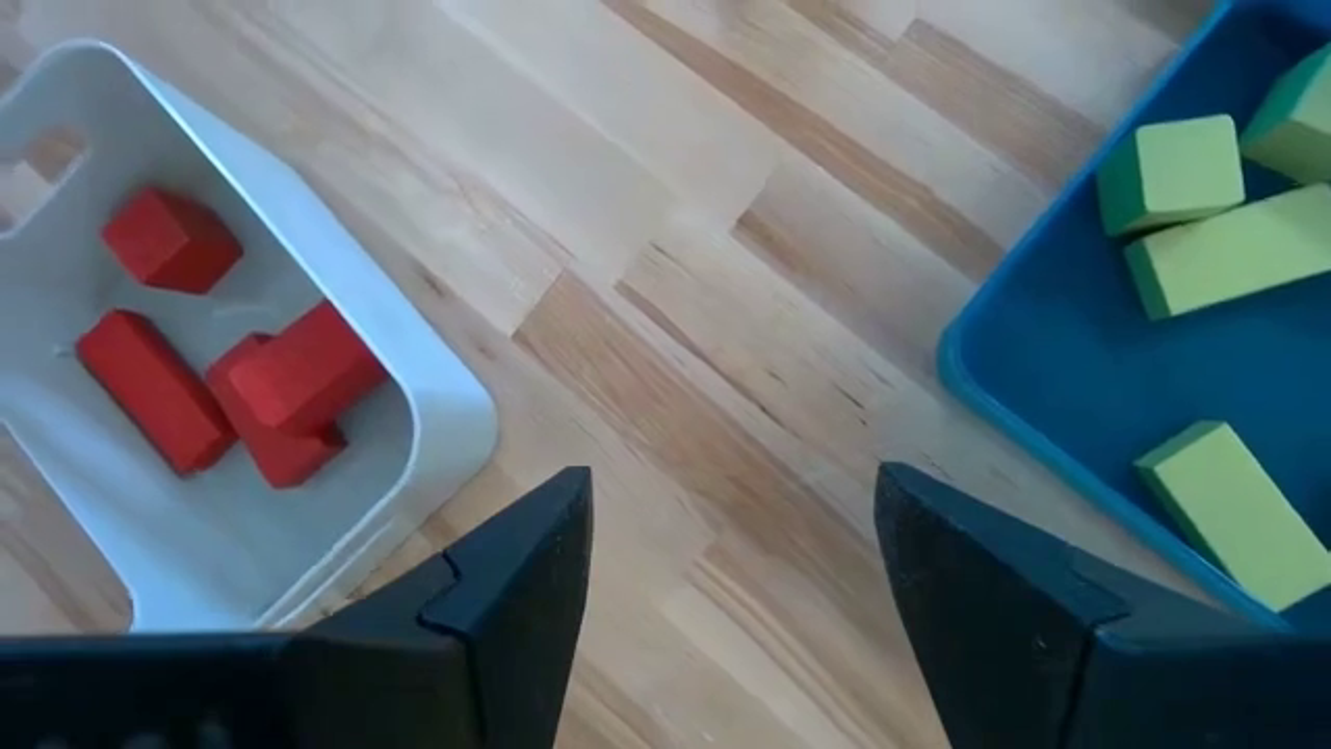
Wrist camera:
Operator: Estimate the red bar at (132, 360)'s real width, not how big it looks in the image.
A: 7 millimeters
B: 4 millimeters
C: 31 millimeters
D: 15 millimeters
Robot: C
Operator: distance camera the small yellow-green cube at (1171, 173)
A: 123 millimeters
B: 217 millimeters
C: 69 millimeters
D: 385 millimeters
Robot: B
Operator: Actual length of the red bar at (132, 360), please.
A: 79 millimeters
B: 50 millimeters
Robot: A
